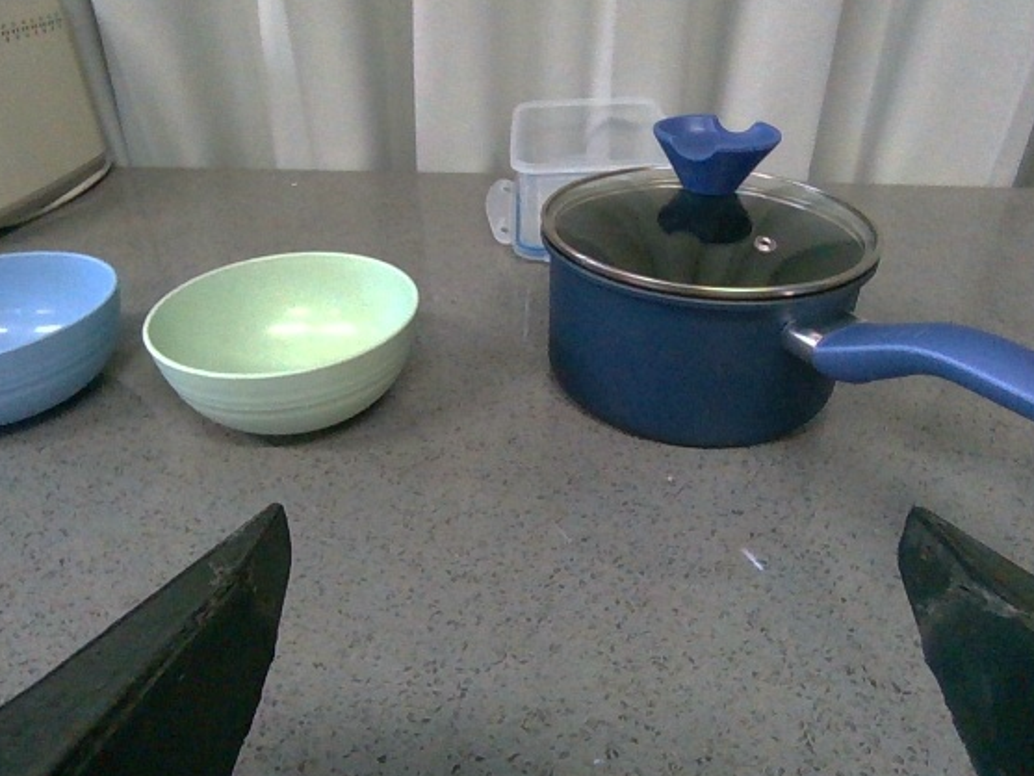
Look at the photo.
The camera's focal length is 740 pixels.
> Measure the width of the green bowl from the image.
Approx. 12.5 centimetres
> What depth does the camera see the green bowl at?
Approx. 43.2 centimetres
